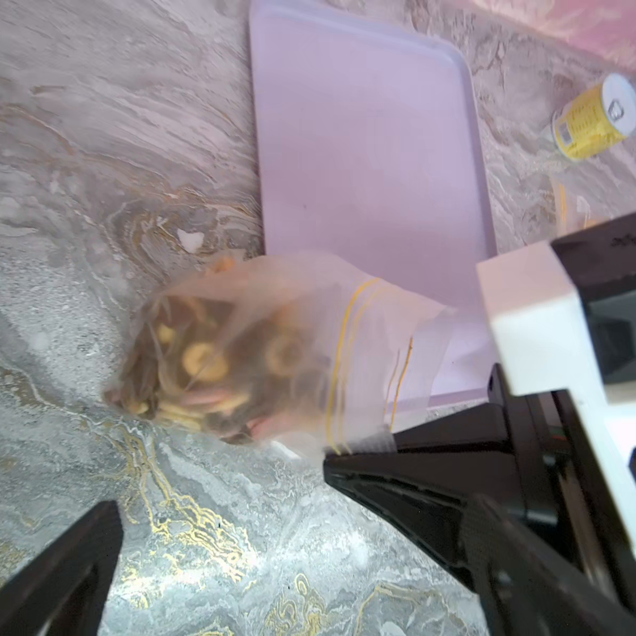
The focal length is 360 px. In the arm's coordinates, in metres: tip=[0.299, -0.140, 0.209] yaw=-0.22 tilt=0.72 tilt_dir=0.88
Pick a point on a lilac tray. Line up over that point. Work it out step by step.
Lilac tray: at (368, 133)
Going straight down, the gripper lands at: (200, 423)
Offset right in the image ~ 0.158 m
Offset up in the image ~ 0.264 m
Image right, in the arm's axes = (cos(yaw), sin(yaw)) = (cos(-0.22), sin(-0.22)) = (0.976, -0.218)
Image up, in the arm's axes = (-sin(yaw), cos(yaw)) = (0.218, 0.976)
Move = offset right * image right + offset up * image up = 0.158 * (0.976, -0.218) + 0.264 * (0.218, 0.976) = (0.212, 0.223) m
New position = tip + move = (0.299, -0.140) + (0.212, 0.223) = (0.511, 0.083) m
Distance to move = sqrt(0.212**2 + 0.223**2) = 0.308 m
Lined up already (within 0.02 m)? 0.308 >= 0.02, so no
